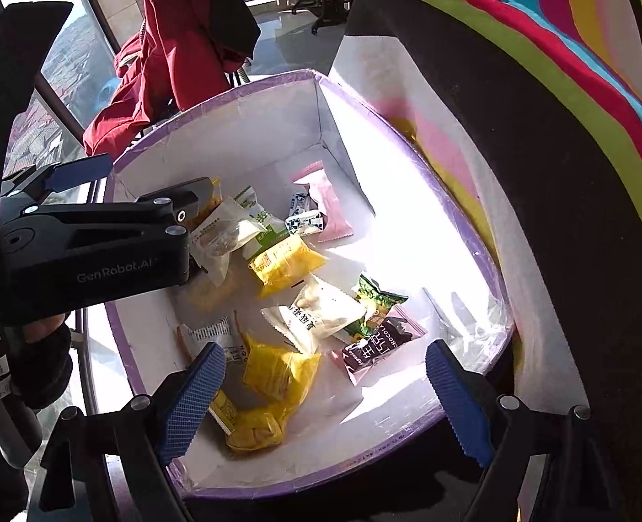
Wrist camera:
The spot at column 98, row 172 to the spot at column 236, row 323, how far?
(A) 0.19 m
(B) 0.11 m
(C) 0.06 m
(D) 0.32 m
(A)
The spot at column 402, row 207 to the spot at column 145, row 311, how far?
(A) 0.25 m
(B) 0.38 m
(A)
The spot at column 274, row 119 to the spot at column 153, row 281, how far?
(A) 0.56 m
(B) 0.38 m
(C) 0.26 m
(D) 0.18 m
(C)
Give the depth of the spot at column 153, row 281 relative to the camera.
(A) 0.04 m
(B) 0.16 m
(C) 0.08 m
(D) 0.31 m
(C)
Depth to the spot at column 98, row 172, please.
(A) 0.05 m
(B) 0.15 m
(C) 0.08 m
(B)
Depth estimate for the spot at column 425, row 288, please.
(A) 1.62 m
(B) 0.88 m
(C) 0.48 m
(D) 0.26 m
(D)
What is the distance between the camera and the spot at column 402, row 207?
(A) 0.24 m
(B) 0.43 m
(A)
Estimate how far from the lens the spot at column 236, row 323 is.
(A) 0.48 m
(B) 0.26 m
(B)
